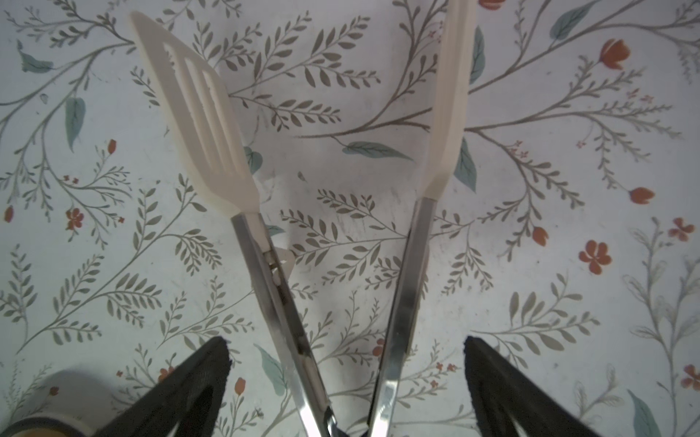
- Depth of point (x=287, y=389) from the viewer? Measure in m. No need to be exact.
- 0.15 m
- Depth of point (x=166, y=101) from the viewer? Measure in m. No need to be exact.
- 0.10 m
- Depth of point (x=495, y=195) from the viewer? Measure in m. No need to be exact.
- 0.14 m
